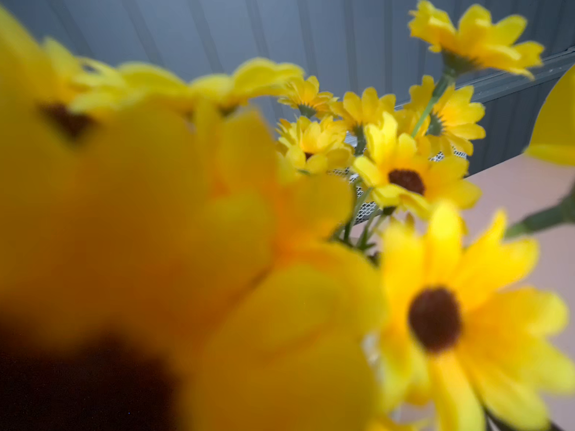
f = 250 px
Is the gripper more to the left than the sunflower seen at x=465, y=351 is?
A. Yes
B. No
A.
